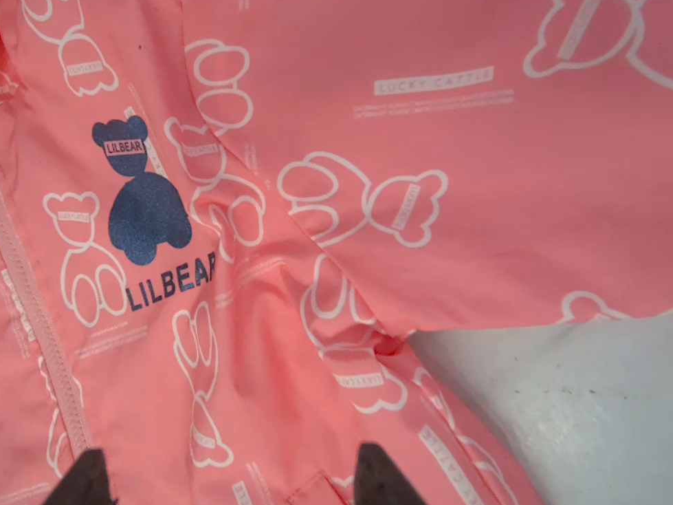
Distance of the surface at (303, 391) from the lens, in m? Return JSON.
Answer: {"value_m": 0.214}
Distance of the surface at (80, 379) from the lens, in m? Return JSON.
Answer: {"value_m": 0.229}
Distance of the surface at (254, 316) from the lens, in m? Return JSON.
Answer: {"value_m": 0.212}
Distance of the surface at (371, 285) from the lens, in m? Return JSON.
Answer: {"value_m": 0.205}
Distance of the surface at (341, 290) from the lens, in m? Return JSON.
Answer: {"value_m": 0.204}
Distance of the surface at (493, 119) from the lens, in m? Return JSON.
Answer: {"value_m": 0.192}
